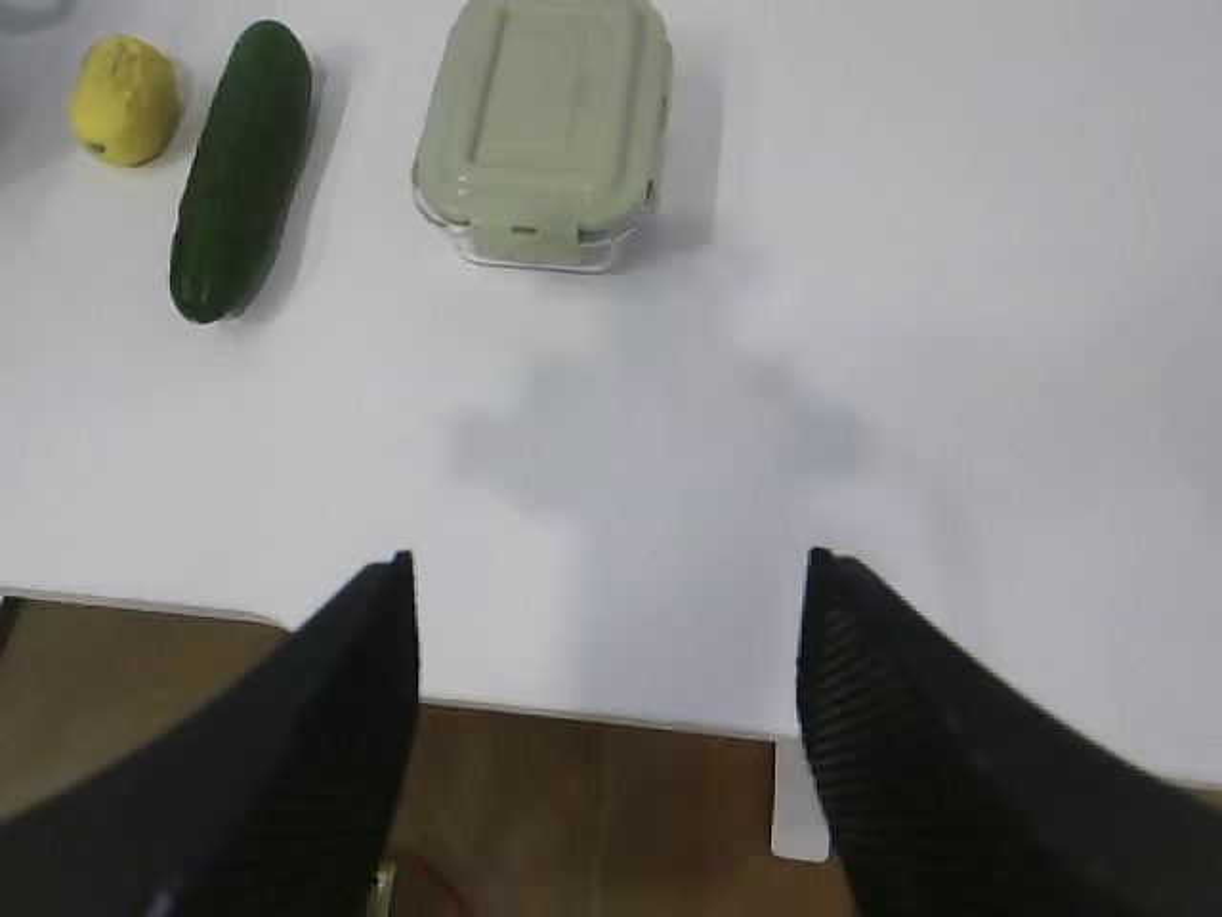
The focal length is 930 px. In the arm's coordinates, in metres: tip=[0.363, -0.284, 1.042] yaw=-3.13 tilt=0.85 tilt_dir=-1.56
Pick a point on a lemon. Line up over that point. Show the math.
Lemon: pixel (125, 96)
Going straight down, the gripper lands at: (589, 825)
Gap right in the picture ≈ -0.222 m
Gap up in the picture ≈ 0.307 m
Picture right, in the arm's axes = (cos(yaw), sin(yaw)) = (cos(-3.13), sin(-3.13)) = (-1.000, -0.012)
Picture up, in the arm's axes = (-sin(yaw), cos(yaw)) = (0.012, -1.000)
Move = gap right * picture right + gap up * picture up = -0.222 * (-1.000, -0.012) + 0.307 * (0.012, -1.000) = (0.226, -0.304) m
Target = tip + move = (0.363, -0.284) + (0.226, -0.304) = (0.589, -0.588) m
Distance to move = sqrt(0.226^2 + (-0.304)^2) = 0.379 m
Lined up before moving (within 0.02 m)? 0.379 >= 0.02, so no
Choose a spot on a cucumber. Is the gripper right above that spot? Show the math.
Cucumber: pixel (235, 201)
Going straight down, the gripper lands at: (589, 825)
Gap right in the picture ≈ -0.159 m
Gap up in the picture ≈ 0.241 m
Picture right, in the arm's axes = (cos(yaw), sin(yaw)) = (cos(-3.13), sin(-3.13)) = (-1.000, -0.012)
Picture up, in the arm's axes = (-sin(yaw), cos(yaw)) = (0.012, -1.000)
Move = gap right * picture right + gap up * picture up = -0.159 * (-1.000, -0.012) + 0.241 * (0.012, -1.000) = (0.162, -0.239) m
Target = tip + move = (0.363, -0.284) + (0.162, -0.239) = (0.525, -0.523) m
Distance to move = sqrt(0.162^2 + (-0.239)^2) = 0.289 m
Lined up (within 0.02 m)? 0.289 >= 0.02, so no
